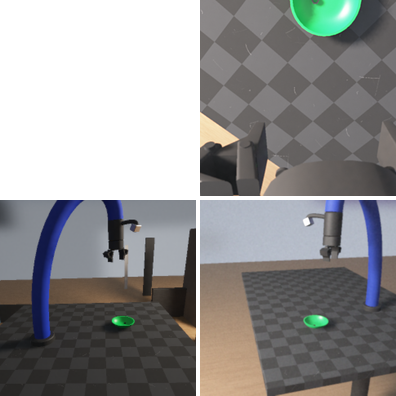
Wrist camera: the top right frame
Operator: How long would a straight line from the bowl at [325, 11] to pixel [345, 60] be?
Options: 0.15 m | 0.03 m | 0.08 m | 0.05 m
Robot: 0.08 m
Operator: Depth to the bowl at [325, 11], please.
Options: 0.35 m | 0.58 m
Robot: 0.35 m
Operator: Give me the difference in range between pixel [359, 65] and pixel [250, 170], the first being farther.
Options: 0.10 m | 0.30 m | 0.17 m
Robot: 0.30 m
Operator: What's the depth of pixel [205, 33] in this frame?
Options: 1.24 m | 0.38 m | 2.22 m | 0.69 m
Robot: 0.38 m
